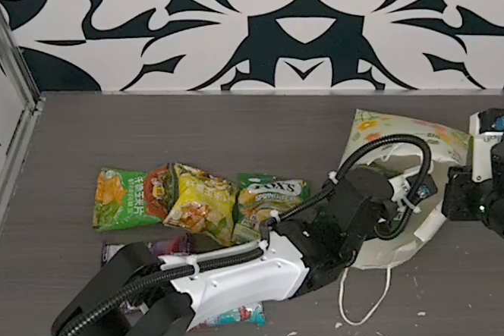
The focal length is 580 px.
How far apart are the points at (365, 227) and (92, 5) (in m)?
0.73
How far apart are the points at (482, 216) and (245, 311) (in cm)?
39.4
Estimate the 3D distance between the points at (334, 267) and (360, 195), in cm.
8.9
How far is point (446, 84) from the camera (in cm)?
127.3
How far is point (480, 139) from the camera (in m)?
0.74
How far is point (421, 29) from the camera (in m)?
1.17
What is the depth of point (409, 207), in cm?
74.2
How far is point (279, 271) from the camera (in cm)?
60.6
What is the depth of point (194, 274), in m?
0.52
